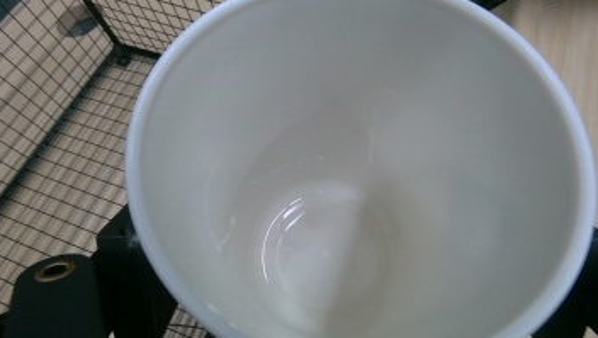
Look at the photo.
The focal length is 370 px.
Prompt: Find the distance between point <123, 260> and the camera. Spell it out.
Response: seventy millimetres

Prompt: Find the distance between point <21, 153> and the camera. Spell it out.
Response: three hundred fourteen millimetres

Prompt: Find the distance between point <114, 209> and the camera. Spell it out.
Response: two hundred eighty-four millimetres

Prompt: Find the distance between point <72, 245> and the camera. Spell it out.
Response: two hundred seventy-four millimetres

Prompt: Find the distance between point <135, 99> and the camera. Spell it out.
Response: three hundred thirty-two millimetres

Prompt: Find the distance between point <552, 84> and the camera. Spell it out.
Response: fifty-five millimetres

